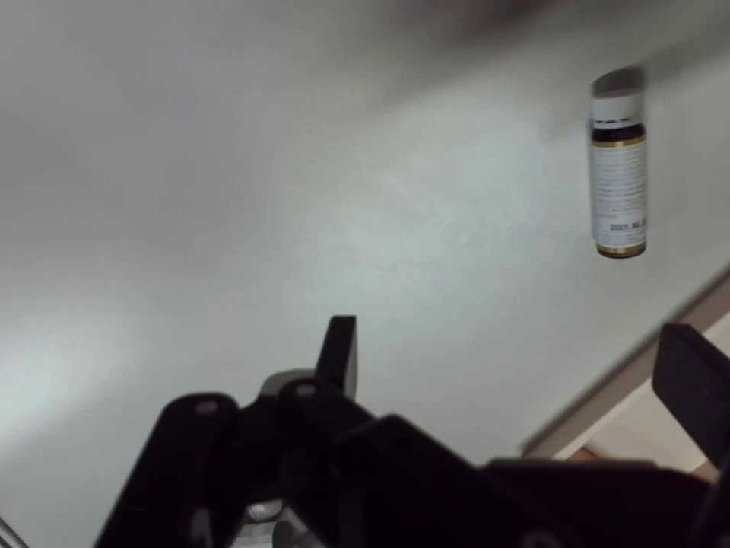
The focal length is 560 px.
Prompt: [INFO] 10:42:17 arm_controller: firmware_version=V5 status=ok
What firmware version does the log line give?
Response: The log line gives firmware version V5.

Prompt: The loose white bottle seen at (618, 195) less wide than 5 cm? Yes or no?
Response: yes

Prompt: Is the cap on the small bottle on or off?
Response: The cap is on the bottle.

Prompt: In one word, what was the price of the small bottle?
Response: Unknown

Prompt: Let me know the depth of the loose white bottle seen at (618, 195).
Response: 27 cm

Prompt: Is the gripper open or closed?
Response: The gripper is open.

